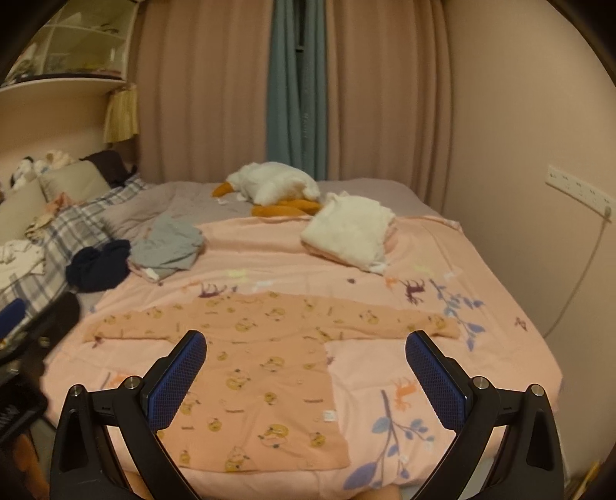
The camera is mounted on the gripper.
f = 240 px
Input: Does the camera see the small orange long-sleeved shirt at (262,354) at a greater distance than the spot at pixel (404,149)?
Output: no
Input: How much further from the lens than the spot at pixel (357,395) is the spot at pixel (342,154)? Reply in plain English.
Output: It's 988 mm farther away.
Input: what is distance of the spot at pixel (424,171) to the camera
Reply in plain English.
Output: It's about 1406 mm away.
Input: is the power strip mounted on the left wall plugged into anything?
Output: The socket strip is on the right wall, not the left, and it has a cable plugged in.
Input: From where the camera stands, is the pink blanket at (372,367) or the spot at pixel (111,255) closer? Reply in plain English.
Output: The pink blanket at (372,367) is closer.
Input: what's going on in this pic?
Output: A two-jawed gripper faces a bed where a long-sleeved garment is spread flat, with other clothes and cloths lying around it and curtains behind.
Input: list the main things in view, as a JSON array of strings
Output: ["bed", "pink patterned bedspread", "long-sleeved top", "folded white cloth", "grey-green garment", "dark navy cloth", "white and orange plush item", "plaid fabric", "cushions", "curtains", "wall shelf", "yellow cloth", "wall socket strip", "cable", "gripper jaws"]
